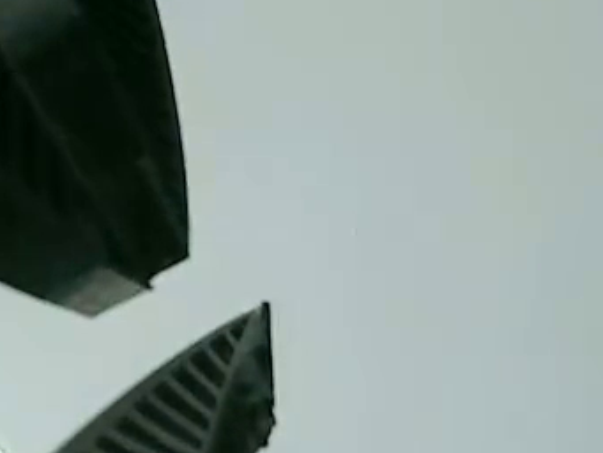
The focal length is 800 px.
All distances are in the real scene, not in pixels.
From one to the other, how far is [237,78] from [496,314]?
29.7cm

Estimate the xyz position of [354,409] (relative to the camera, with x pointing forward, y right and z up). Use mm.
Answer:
(616, 41, -140)

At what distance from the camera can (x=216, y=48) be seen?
68.8cm

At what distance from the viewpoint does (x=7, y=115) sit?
9.7cm

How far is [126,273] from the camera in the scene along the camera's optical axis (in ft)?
0.363

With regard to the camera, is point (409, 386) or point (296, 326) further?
point (296, 326)

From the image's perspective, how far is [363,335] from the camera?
0.620 meters

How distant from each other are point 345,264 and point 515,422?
182 millimetres

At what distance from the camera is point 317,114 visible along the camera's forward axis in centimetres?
63.6

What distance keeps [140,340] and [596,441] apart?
427 millimetres

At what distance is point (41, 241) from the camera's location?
10.1 cm

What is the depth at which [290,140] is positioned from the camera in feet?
2.151

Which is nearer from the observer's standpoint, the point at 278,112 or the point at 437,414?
the point at 437,414

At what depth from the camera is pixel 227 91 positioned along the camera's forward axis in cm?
68.8

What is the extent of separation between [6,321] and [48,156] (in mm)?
842

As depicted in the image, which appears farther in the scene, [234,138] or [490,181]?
[234,138]

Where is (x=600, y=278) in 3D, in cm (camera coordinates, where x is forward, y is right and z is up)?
(49.7, 18.9, -3.3)

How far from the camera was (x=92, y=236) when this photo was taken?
10.4 cm

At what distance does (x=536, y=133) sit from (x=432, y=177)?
3.36 inches

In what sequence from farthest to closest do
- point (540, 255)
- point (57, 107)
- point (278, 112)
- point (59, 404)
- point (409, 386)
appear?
point (59, 404) → point (278, 112) → point (409, 386) → point (540, 255) → point (57, 107)

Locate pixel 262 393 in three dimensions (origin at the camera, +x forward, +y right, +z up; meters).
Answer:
(0.111, -0.005, -0.023)

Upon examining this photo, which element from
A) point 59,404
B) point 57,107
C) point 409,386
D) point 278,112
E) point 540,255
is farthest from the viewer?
point 59,404

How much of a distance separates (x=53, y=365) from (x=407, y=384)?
1.330 ft
